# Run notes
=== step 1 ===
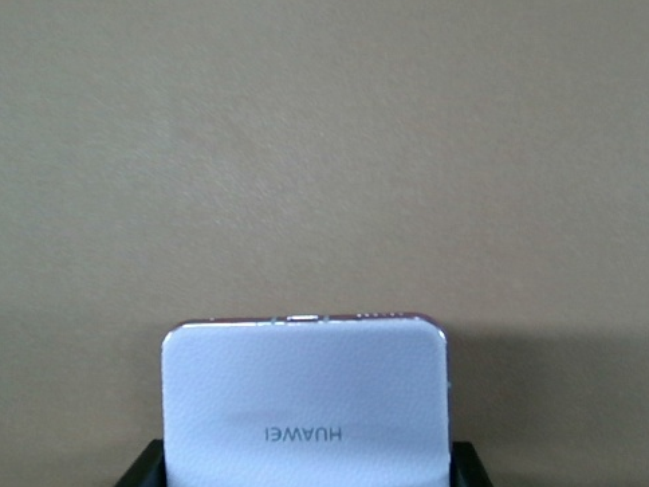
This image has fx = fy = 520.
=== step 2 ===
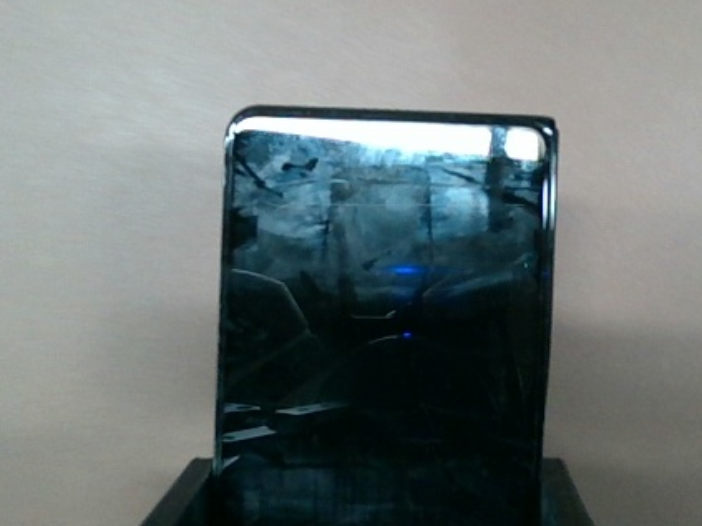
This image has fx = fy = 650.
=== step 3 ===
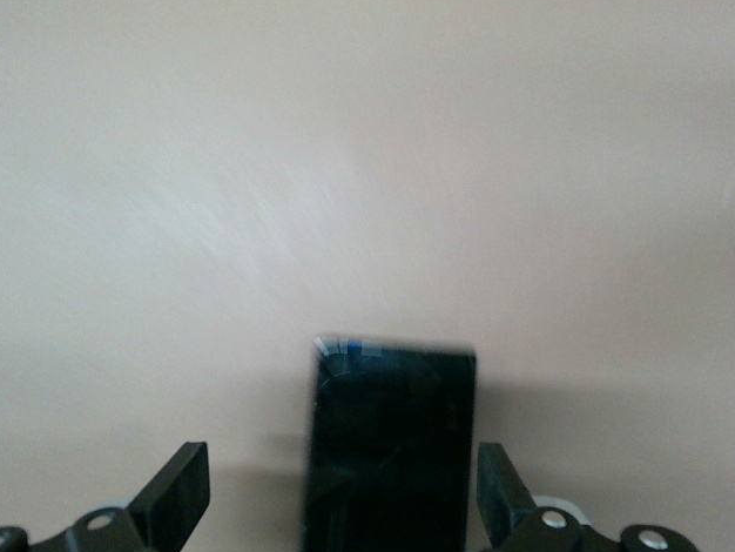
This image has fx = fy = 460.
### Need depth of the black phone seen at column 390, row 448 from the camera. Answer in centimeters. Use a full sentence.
From the viewpoint of this photo, the black phone seen at column 390, row 448 is 16.4 centimetres away.

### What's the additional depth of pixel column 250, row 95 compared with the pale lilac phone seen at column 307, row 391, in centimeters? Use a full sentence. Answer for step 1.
From the camera, pixel column 250, row 95 is more distant than the pale lilac phone seen at column 307, row 391 by 2.4 centimetres.

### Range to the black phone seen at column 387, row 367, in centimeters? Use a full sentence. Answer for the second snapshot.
The black phone seen at column 387, row 367 is at a depth of 13.6 centimetres.

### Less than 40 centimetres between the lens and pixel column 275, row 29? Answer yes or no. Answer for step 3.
yes

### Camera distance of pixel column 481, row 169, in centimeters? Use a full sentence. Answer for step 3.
The camera sees pixel column 481, row 169 at a depth of 21.0 centimetres.

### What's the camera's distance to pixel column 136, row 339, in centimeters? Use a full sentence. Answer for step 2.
The depth at pixel column 136, row 339 is 19.7 centimetres.

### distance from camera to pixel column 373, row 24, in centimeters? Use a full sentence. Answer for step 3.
Looking through the camera, pixel column 373, row 24 is about 21.5 centimetres away.

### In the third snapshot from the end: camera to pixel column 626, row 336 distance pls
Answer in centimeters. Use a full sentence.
Pixel column 626, row 336 is at a depth of 14.2 centimetres.

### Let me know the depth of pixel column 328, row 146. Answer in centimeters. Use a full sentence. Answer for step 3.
From where the picture was taken, pixel column 328, row 146 is about 21.0 centimetres away.

